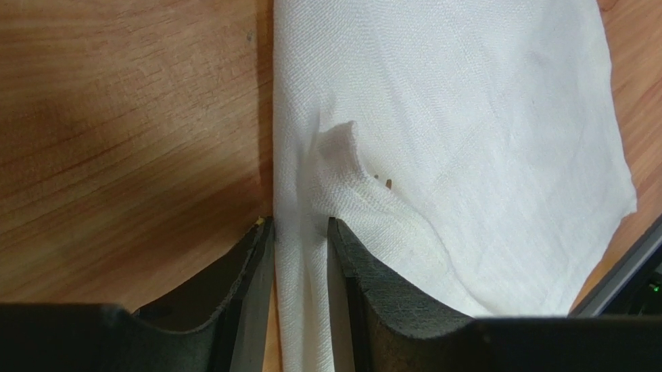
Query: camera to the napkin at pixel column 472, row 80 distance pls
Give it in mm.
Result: 194 mm
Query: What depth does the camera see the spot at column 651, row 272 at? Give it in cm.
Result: 46.1 cm
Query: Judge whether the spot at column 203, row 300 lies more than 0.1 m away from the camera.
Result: Nope
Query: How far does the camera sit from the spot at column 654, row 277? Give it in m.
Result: 0.459 m
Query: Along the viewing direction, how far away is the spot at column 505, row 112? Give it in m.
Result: 0.218 m
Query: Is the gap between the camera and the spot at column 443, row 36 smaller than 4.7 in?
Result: Nope
